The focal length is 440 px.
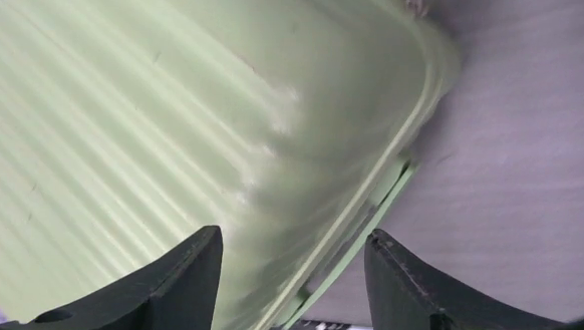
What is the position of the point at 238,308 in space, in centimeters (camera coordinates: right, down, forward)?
(-3.1, 8.5, 25.3)

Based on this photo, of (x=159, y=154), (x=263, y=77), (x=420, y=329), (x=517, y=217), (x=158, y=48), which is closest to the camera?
(x=420, y=329)

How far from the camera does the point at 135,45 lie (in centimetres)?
21.7

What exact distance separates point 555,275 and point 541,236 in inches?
1.55

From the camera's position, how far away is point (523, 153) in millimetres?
371

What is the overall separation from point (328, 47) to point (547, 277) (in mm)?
331

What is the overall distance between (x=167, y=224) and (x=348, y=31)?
0.462 ft

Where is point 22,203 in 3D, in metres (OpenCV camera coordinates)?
(-0.199, 0.028, 0.320)

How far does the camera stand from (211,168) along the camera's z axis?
0.216 metres

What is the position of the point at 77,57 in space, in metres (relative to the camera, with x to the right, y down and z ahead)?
(-0.118, -0.059, 0.242)

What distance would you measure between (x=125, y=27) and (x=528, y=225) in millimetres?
360

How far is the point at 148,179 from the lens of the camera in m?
0.241

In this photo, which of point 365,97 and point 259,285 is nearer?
point 365,97

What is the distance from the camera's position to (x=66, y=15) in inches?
9.33

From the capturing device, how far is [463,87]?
15.02 inches

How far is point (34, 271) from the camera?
1.115ft

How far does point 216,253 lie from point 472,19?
1.056 ft

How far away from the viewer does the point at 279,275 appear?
258mm

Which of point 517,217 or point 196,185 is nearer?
point 196,185

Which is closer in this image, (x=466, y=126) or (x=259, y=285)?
(x=259, y=285)

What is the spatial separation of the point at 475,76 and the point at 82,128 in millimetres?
310

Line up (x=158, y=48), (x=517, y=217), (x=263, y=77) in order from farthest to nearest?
1. (x=517, y=217)
2. (x=158, y=48)
3. (x=263, y=77)

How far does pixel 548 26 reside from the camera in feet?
1.113
